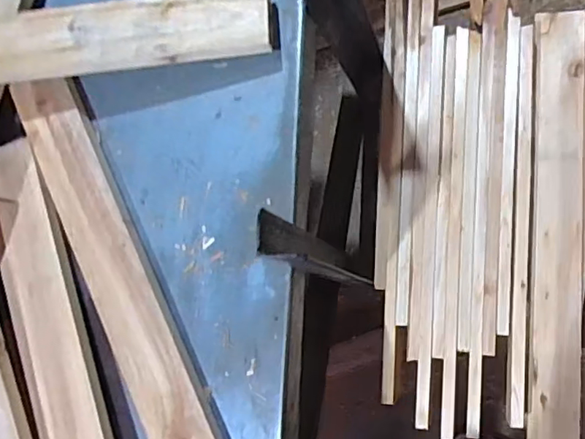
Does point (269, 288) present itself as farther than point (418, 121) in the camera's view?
No

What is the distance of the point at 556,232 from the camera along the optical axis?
602mm

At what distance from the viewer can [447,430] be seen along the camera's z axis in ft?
1.935

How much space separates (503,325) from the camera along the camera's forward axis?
0.589 m

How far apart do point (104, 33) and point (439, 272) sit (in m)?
0.413

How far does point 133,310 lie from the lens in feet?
1.713

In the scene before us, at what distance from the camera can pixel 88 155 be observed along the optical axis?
56.1cm

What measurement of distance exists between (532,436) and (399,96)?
435mm

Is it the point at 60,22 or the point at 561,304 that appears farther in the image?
the point at 561,304

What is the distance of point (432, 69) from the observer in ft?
2.136

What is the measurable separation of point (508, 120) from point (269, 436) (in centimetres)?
43.5

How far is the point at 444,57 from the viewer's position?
2.127ft

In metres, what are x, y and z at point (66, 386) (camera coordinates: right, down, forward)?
(-0.202, 0.155, 0.528)

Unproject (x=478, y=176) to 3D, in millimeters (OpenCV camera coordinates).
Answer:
(219, -51, 618)

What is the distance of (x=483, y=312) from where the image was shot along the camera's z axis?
594 mm

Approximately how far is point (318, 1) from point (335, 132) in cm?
25.8

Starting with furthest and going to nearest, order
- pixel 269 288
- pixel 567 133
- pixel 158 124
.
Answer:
pixel 567 133
pixel 158 124
pixel 269 288

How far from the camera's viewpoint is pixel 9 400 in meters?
0.519

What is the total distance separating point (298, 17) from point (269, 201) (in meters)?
0.169

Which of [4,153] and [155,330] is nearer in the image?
[155,330]

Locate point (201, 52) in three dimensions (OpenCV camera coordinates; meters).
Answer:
(-0.075, -0.145, 0.514)

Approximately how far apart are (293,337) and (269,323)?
26 mm

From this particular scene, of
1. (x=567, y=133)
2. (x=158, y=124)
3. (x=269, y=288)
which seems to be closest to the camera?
(x=269, y=288)
